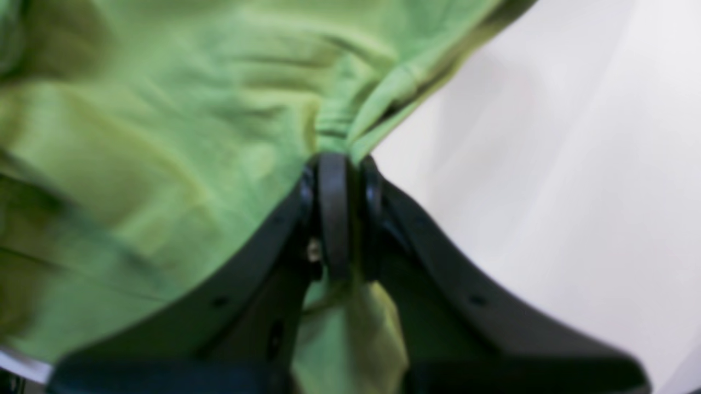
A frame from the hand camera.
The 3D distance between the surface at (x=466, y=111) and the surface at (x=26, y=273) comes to 8.2 inches.
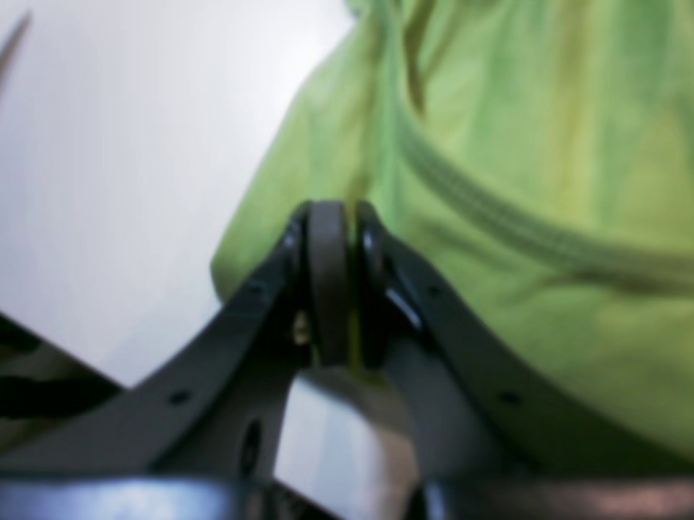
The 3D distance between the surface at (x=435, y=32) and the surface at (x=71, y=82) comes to 7.4 inches.
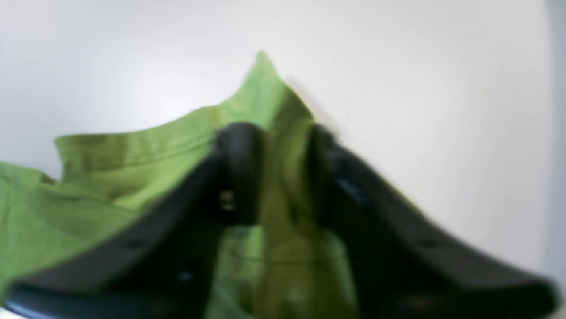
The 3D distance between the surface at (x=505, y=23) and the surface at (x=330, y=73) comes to 3.5 inches.
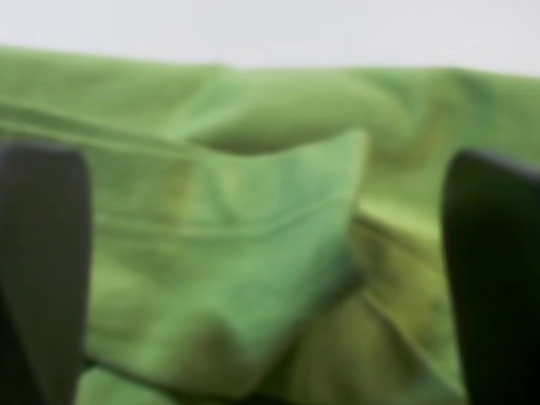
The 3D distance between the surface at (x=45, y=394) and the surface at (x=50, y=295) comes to 0.5 inches.
